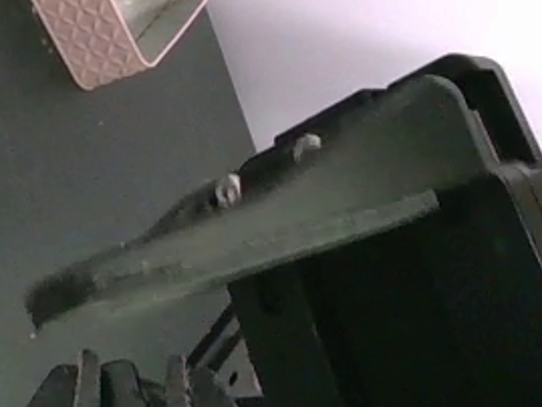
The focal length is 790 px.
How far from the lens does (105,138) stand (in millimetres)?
503

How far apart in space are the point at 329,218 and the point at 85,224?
361mm

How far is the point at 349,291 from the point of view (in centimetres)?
16.6

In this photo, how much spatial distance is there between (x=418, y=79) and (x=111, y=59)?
1.170 ft

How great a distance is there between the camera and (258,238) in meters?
0.12

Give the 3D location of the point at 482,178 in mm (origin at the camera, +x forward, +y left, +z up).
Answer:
(144, -36, 5)

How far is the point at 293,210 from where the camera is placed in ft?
0.40

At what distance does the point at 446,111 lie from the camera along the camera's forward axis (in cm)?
14.1

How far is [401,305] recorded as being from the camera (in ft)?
0.52

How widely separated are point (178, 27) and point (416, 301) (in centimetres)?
41.7

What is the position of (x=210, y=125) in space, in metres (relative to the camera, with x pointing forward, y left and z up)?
(0.655, 0.051, 0.064)

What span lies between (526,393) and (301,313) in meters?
0.04

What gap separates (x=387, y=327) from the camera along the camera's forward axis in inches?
6.35

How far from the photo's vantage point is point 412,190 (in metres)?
0.13

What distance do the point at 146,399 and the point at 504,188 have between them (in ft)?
0.25

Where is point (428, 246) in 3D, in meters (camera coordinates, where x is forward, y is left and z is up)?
(0.153, -0.028, -0.008)

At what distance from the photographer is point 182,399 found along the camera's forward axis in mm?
81

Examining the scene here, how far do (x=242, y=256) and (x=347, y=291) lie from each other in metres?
0.06
